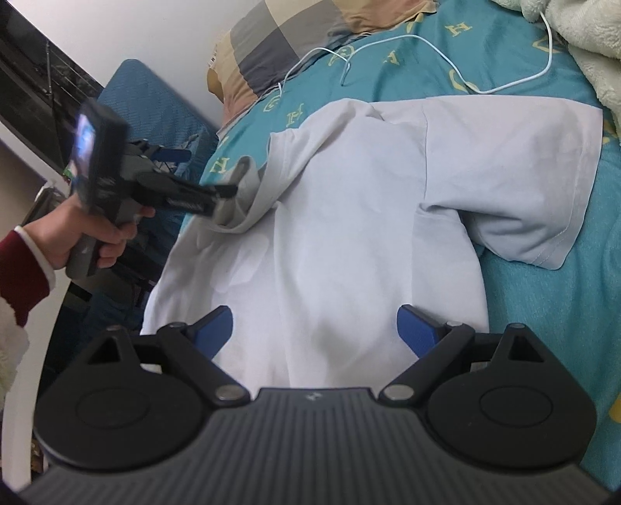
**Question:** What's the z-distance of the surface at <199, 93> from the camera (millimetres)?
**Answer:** 1079

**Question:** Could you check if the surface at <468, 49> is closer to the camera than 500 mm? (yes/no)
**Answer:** yes

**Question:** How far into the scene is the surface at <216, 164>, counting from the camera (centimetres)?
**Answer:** 58.9

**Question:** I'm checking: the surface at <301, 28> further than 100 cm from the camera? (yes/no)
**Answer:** no

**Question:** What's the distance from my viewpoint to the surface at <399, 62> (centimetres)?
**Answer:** 39.6

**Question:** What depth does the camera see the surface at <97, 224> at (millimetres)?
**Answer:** 213

